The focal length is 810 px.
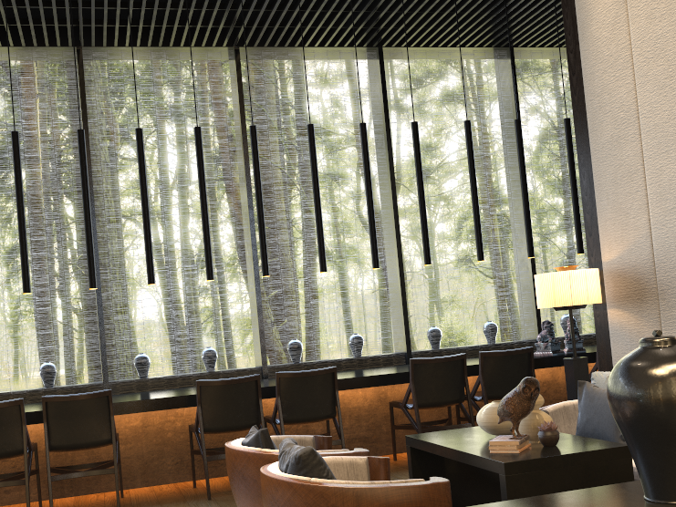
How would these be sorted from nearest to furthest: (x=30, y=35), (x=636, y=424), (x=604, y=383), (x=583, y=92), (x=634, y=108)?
1. (x=636, y=424)
2. (x=604, y=383)
3. (x=634, y=108)
4. (x=583, y=92)
5. (x=30, y=35)

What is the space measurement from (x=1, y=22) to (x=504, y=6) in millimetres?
4536

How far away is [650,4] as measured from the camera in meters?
4.58

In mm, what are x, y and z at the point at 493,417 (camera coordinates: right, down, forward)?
(720, 762, 3754)

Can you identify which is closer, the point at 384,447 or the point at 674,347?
the point at 674,347

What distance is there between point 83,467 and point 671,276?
4077 mm

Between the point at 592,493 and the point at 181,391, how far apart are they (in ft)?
14.7

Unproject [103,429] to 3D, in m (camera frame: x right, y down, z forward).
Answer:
(-1.61, 1.20, 5.41)

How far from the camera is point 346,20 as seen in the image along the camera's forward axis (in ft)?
25.0

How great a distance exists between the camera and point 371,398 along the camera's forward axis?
6756mm

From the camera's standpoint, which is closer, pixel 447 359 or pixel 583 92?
pixel 583 92

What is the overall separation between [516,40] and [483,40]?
39cm

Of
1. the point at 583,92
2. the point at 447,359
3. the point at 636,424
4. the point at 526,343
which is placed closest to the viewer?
the point at 636,424

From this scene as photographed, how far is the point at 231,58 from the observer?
8202 millimetres

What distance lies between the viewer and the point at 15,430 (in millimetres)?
5239

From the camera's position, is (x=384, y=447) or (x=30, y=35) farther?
(x=30, y=35)

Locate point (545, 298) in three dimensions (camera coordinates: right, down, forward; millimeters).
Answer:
(1236, 273, 4890)

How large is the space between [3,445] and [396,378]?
299 centimetres

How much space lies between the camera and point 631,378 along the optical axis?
2325 mm

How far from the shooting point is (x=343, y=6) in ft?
24.0

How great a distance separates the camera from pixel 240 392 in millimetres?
5666

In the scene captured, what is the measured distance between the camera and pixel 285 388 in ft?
19.0

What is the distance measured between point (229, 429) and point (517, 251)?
14.0ft
